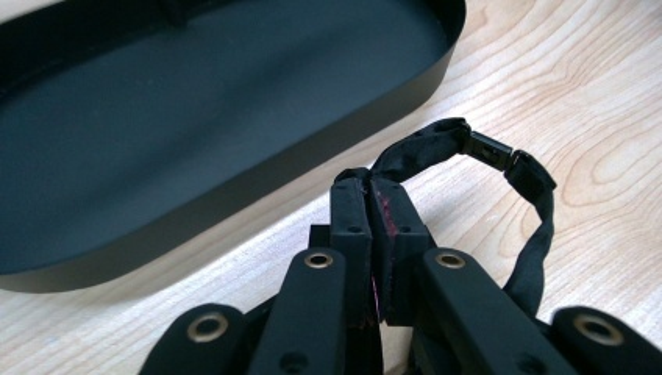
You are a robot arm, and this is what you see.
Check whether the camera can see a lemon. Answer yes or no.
no
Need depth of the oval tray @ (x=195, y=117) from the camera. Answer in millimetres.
183
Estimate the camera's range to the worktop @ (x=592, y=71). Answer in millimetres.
202
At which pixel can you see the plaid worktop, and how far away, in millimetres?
not found
